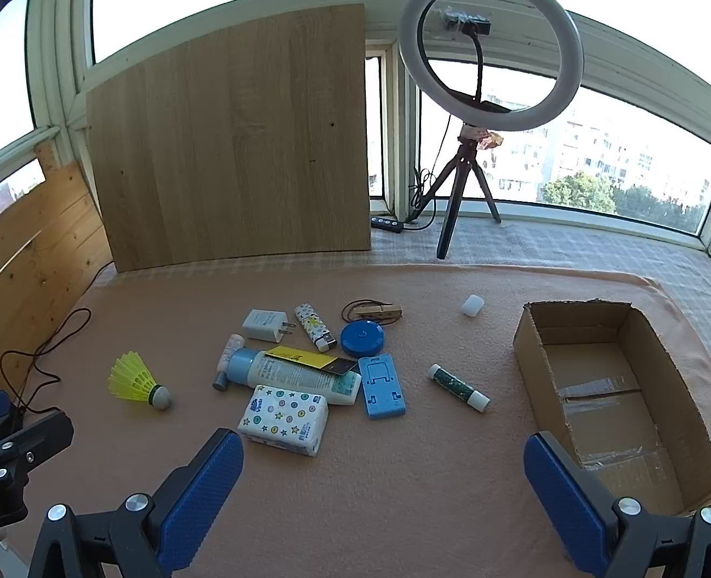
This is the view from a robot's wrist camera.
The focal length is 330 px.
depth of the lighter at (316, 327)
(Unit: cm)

39.7 cm.

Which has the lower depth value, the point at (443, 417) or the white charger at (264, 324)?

The point at (443, 417).

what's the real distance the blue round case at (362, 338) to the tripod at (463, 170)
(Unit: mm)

313 mm.

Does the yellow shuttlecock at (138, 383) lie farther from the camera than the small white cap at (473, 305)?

Nope.

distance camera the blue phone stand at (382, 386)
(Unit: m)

0.326 m.

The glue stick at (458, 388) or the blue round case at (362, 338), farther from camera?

The blue round case.

